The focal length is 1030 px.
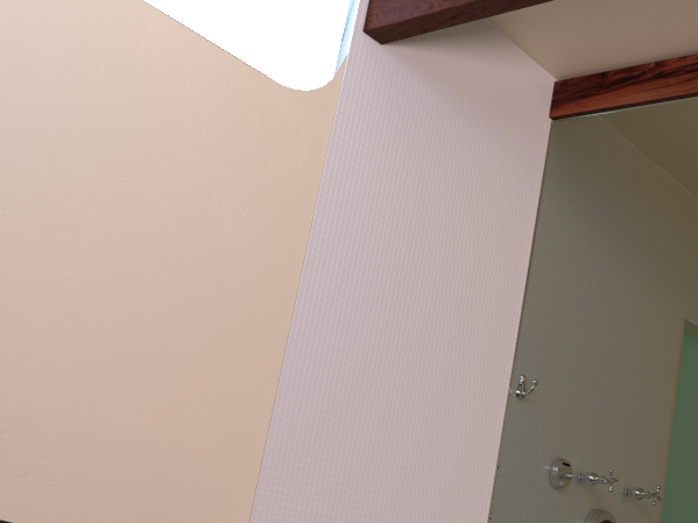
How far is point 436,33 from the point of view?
3.25 m

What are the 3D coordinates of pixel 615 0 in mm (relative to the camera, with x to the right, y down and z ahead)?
(798, -781, 3263)

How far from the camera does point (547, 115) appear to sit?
12.2ft

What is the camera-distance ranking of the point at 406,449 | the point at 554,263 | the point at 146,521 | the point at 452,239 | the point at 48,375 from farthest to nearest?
1. the point at 554,263
2. the point at 452,239
3. the point at 406,449
4. the point at 146,521
5. the point at 48,375

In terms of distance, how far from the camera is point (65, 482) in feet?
6.91

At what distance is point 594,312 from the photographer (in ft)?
11.0

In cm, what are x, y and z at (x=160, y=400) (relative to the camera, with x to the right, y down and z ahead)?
(-43, 32, 231)

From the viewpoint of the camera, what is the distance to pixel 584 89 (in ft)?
12.1

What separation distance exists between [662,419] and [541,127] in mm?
1136

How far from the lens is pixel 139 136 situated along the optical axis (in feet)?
7.62

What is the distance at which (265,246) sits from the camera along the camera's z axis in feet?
8.55

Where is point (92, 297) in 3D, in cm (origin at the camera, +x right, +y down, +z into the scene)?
(-55, 8, 219)

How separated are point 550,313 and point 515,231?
301 mm

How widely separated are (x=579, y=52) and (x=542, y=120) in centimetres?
25

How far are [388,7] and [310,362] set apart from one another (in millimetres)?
1015

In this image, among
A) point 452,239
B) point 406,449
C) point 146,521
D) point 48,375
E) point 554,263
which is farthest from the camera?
point 554,263

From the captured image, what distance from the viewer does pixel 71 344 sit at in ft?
7.01

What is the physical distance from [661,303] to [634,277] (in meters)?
0.13

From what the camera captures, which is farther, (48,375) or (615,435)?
(615,435)

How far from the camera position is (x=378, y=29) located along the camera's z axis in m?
2.95

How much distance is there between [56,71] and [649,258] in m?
1.96

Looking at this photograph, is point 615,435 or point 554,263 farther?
point 554,263

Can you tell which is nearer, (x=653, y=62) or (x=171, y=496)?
(x=171, y=496)
